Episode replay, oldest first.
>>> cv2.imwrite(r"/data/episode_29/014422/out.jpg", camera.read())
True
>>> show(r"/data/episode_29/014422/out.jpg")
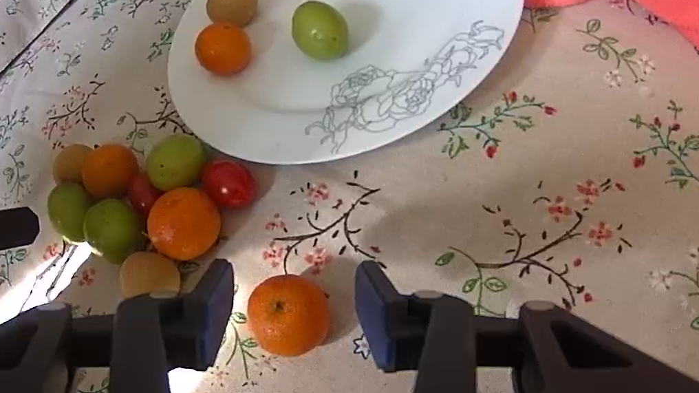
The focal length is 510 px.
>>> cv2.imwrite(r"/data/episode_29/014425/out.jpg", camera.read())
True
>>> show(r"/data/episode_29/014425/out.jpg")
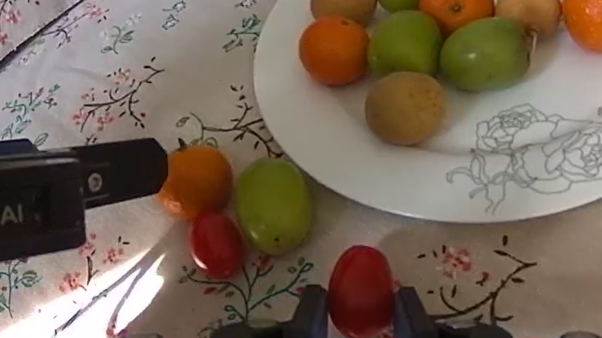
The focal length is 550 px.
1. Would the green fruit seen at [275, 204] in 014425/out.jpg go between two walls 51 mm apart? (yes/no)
Yes.
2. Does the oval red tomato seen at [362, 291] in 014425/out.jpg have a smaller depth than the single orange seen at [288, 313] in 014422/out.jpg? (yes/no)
Yes.
